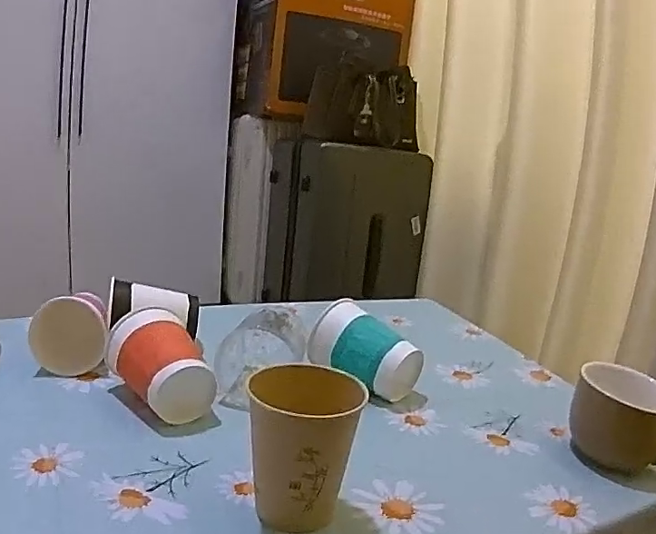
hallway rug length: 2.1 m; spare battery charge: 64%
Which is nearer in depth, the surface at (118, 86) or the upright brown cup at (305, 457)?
upright brown cup at (305, 457)
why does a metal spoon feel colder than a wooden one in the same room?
metal conducts heat away from your hand faster than wood does.
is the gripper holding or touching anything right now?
no, there's no gripper in view and nothing looks held.
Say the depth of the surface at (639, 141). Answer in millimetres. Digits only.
999
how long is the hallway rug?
2.1 m
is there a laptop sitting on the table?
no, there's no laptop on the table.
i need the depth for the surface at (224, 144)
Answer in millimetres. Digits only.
1785
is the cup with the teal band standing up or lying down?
lying on its side
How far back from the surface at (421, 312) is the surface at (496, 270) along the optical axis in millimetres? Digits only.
602
